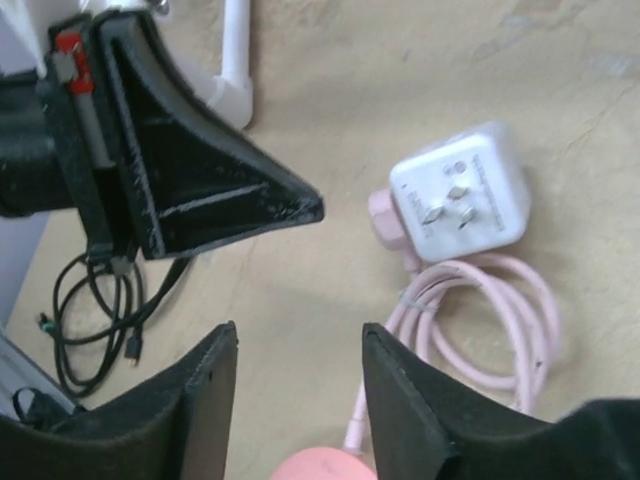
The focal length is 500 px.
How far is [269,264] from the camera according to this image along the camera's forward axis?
0.398m

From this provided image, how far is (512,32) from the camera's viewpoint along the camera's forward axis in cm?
33.2

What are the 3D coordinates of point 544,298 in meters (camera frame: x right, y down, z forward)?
(0.115, 0.030, 0.260)

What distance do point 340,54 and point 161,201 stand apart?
27.6 cm

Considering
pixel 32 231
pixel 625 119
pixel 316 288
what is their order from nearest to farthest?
pixel 625 119 → pixel 316 288 → pixel 32 231

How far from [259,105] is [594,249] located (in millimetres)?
309

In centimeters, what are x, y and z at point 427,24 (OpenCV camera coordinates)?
(8.0, -16.0, 37.6)

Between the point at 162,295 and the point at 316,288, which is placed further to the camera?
the point at 162,295

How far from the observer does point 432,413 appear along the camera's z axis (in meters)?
0.078

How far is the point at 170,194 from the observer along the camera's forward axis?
19.7 centimetres

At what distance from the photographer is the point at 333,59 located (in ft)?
1.392

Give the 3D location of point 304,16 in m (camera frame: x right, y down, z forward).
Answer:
(-0.014, -0.206, 0.463)

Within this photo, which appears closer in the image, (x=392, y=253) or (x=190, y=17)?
(x=392, y=253)

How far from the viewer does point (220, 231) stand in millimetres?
205

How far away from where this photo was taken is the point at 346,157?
38.4 centimetres

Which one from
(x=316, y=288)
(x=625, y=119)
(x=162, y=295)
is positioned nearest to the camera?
(x=625, y=119)

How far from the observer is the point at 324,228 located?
1.235 feet

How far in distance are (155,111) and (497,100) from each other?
0.228 metres

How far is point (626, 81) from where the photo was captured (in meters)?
0.282

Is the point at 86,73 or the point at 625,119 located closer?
the point at 86,73

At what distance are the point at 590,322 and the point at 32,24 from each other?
0.901 ft

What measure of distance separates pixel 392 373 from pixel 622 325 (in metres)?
0.200

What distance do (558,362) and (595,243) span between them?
0.215 ft
